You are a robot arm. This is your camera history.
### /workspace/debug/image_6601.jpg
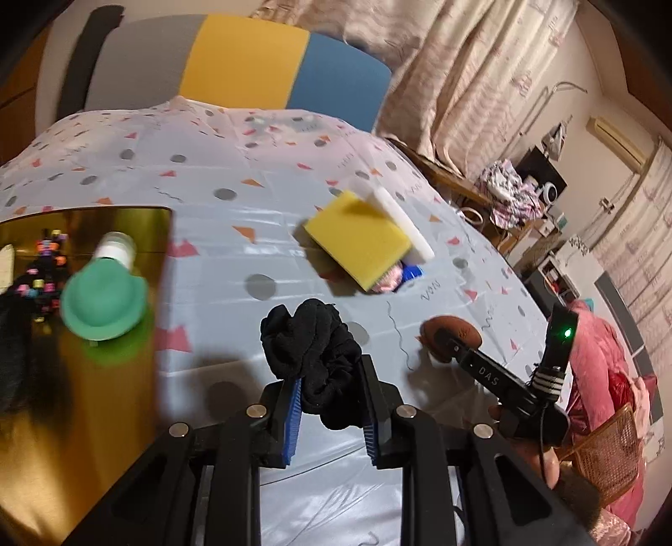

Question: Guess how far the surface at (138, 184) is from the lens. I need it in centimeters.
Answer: 25.1cm

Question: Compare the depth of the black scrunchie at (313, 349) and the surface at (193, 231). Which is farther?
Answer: the surface at (193, 231)

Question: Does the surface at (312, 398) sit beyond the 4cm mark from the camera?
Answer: yes

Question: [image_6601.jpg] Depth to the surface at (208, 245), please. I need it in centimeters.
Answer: 23.4cm

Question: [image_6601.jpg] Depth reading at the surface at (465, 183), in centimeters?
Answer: 110.2cm

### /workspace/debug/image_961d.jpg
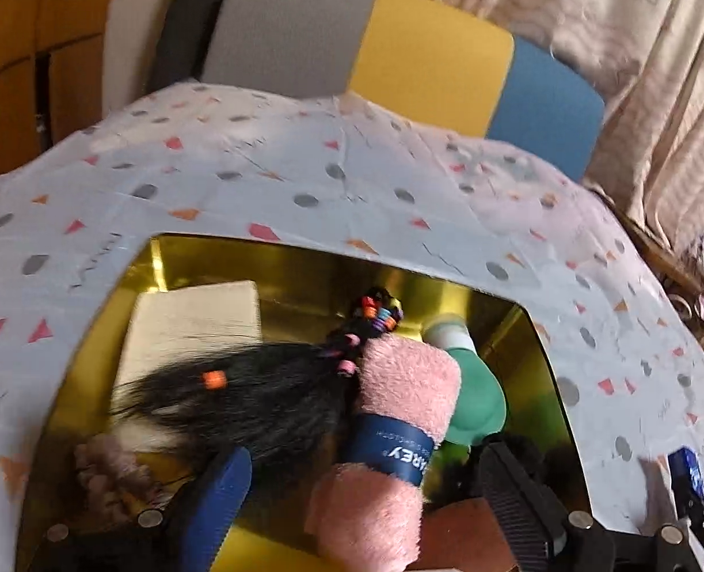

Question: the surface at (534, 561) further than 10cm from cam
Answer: no

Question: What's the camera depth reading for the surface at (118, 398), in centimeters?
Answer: 16.1cm

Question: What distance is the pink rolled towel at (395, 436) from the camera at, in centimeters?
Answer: 14.7cm

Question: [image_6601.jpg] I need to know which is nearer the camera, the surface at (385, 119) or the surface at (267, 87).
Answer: the surface at (267, 87)

